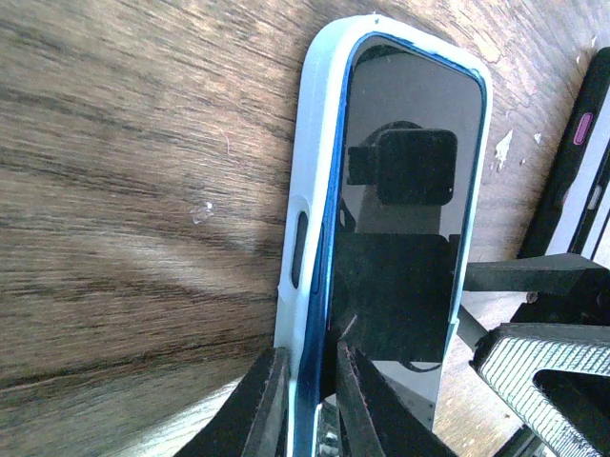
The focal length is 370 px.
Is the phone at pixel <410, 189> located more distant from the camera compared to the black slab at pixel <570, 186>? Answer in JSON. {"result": false}
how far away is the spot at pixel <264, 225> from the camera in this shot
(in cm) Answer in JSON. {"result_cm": 8.7}
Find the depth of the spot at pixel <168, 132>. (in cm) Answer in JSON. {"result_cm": 6.7}
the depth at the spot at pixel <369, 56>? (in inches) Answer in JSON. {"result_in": 3.2}
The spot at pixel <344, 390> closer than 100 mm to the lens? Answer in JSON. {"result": true}
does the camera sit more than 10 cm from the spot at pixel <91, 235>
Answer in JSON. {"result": false}
